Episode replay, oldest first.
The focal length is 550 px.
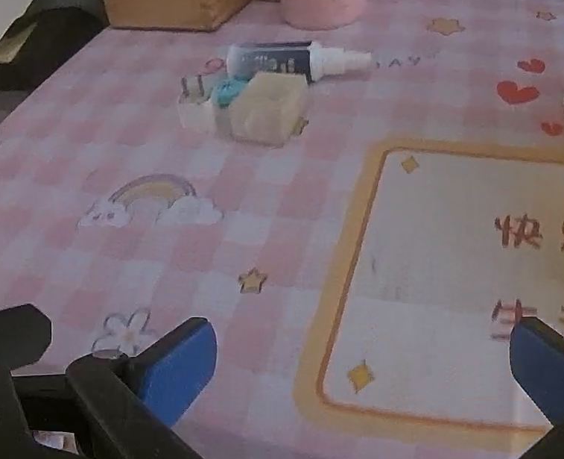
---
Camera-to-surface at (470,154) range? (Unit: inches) 14.0 in
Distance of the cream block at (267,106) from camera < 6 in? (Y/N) N
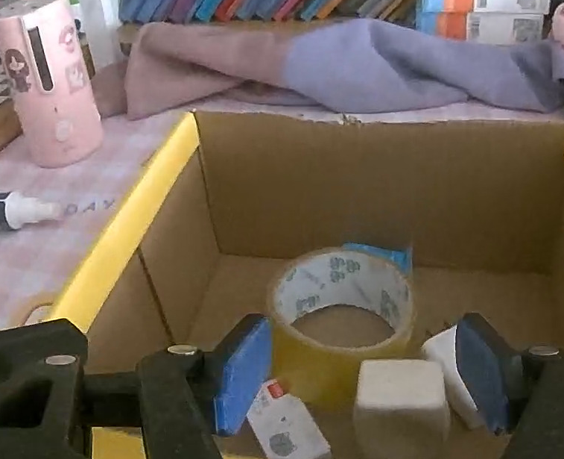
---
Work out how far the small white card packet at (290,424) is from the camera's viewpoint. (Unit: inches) 10.9 in
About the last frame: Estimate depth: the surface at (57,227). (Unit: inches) 18.2 in
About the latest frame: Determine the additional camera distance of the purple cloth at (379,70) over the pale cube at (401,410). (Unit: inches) 12.4 in
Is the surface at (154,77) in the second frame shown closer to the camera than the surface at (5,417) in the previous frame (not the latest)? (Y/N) N
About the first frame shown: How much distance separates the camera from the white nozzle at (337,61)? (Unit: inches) 16.8 in
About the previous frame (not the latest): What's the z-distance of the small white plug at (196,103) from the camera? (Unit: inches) 15.8 in
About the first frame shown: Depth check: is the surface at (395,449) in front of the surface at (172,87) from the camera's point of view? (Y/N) Y
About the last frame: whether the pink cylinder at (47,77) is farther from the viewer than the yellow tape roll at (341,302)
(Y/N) Y
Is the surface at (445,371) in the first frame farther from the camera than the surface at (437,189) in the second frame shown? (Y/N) N
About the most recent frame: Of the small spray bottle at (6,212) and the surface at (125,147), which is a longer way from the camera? the surface at (125,147)
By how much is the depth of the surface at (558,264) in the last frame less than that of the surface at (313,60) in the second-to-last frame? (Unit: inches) 4.3 in
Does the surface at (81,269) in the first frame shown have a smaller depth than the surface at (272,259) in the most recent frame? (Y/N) Y
